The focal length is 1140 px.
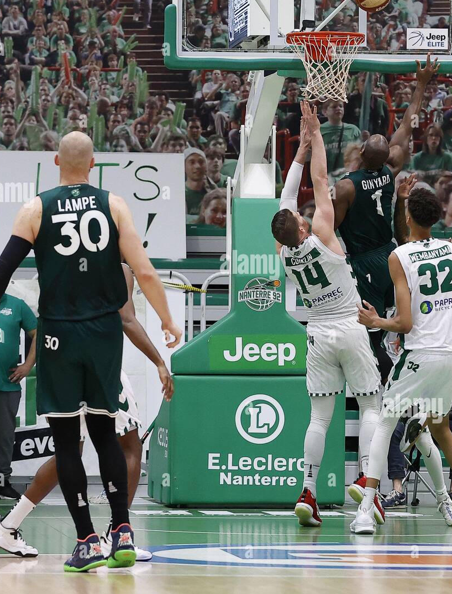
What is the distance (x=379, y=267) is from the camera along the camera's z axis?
28.5ft

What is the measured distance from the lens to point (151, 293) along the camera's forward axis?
5.60 meters

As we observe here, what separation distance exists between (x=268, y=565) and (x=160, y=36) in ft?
44.3

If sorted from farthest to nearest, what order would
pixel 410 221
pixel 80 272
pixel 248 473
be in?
pixel 248 473 → pixel 410 221 → pixel 80 272

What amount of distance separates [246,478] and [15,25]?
35.9ft

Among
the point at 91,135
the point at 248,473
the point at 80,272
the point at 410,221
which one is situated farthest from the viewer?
the point at 91,135

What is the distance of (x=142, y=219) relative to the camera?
1543cm

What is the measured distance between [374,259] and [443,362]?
1.56m

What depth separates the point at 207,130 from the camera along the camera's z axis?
17.8 meters

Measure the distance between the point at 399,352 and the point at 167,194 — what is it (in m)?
6.98

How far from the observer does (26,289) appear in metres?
11.7

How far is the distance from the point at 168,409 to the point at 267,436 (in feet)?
2.78

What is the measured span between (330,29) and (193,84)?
27.7ft

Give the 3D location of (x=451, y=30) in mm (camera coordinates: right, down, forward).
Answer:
(1851, -2197, 9366)

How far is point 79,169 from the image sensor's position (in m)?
5.84

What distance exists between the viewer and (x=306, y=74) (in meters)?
8.94

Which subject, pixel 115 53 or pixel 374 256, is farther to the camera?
pixel 115 53

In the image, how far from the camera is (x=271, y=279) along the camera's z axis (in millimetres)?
9533

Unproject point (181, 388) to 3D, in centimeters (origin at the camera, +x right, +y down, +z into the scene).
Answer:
(-36, 75, 940)

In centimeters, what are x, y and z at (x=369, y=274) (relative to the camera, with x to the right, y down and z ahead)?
(109, -17, 870)

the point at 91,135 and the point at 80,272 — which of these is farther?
the point at 91,135

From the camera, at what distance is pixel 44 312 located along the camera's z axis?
226 inches

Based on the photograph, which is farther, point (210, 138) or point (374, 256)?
point (210, 138)
